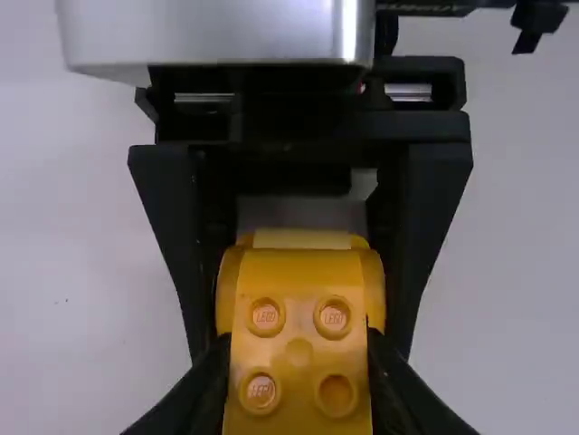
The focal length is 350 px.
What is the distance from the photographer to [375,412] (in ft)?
0.26

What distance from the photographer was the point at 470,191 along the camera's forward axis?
167 mm

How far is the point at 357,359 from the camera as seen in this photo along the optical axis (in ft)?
0.27

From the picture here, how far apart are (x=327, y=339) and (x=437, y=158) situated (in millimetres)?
56

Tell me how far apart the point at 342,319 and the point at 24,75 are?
244 millimetres

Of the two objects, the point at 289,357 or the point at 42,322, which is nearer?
the point at 289,357

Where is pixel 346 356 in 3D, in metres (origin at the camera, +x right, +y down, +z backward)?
(0.011, 0.031, -0.081)

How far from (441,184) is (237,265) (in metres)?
0.06

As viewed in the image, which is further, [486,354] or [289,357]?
[486,354]

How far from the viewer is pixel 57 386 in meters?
0.13

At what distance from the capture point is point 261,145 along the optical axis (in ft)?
0.33

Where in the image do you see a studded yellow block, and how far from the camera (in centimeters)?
(298, 353), 8.1 centimeters

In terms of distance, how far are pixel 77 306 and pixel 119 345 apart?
2.7cm

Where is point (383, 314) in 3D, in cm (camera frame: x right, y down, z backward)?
(2.5, 2.7, -10.2)

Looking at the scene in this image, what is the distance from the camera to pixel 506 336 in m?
0.14

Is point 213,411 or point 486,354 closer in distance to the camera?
point 213,411

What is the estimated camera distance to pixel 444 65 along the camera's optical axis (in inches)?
4.05

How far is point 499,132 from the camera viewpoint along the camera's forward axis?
0.602 ft
